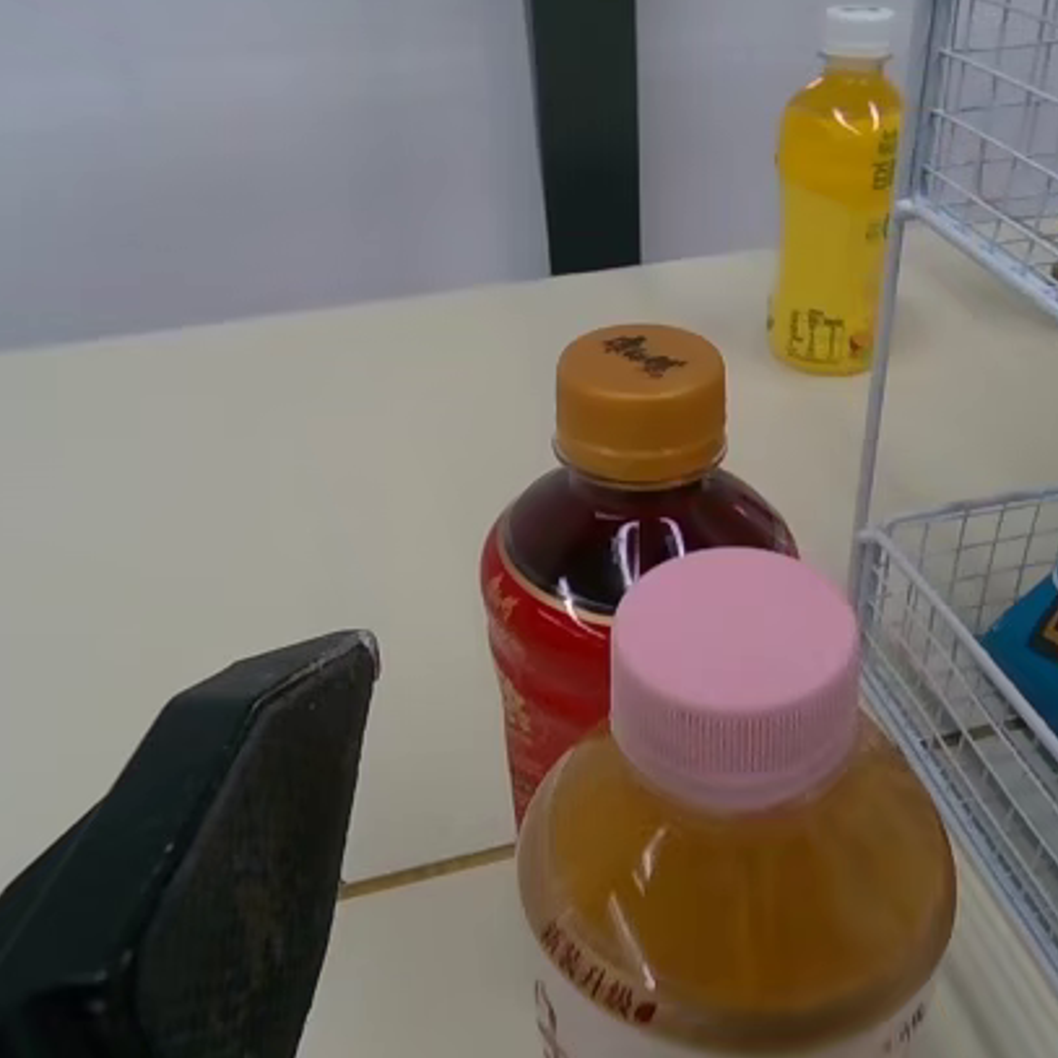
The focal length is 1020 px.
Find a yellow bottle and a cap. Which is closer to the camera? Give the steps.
Yellow bottle: at (838, 133), depth ≈ 43.0 cm
Cap: at (734, 643), depth ≈ 11.7 cm
Compare the depths: 11.7 < 43.0
Closer: cap
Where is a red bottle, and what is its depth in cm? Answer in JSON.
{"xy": [635, 497], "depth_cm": 17.8}
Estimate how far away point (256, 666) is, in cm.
8.6
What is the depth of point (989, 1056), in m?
0.232
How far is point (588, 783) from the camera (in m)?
0.139
